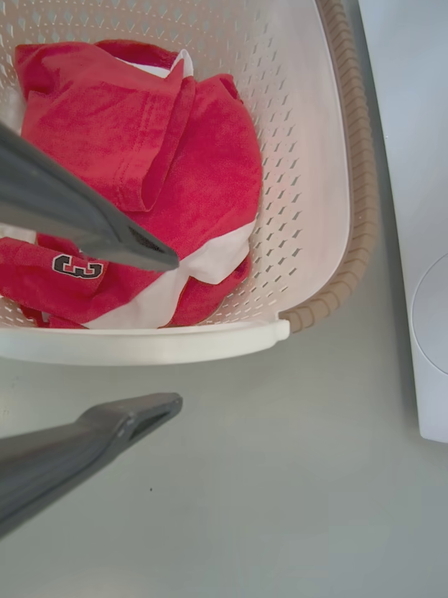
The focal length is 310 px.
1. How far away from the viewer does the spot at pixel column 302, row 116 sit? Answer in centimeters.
16.1
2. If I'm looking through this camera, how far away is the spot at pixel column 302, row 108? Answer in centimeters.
16.1
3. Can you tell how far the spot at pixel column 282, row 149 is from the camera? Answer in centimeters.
17.1
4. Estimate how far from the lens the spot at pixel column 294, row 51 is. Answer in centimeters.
16.7
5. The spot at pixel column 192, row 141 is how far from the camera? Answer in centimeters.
17.5
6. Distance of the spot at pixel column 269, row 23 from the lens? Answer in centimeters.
17.9
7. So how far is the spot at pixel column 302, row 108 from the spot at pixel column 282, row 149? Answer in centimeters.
2.0
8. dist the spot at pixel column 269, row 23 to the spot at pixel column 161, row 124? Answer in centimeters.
8.8
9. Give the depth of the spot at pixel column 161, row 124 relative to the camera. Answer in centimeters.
16.7
